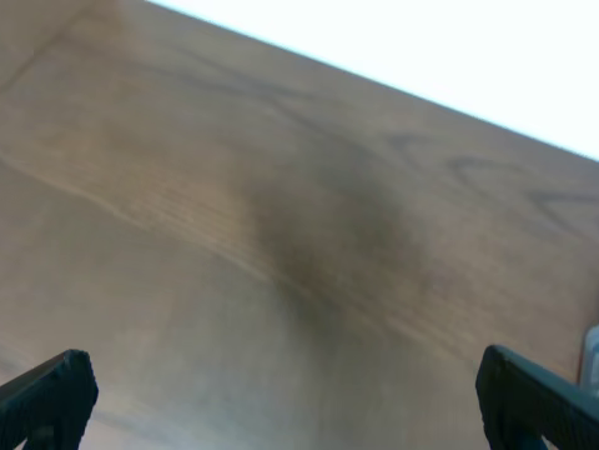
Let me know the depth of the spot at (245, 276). About 45.3 cm.
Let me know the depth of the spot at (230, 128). About 54.5 cm.
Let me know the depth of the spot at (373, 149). About 55.3 cm.
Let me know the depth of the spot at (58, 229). About 45.3 cm.
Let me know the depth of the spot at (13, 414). About 6.9 cm.
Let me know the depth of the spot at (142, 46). About 59.6 cm.
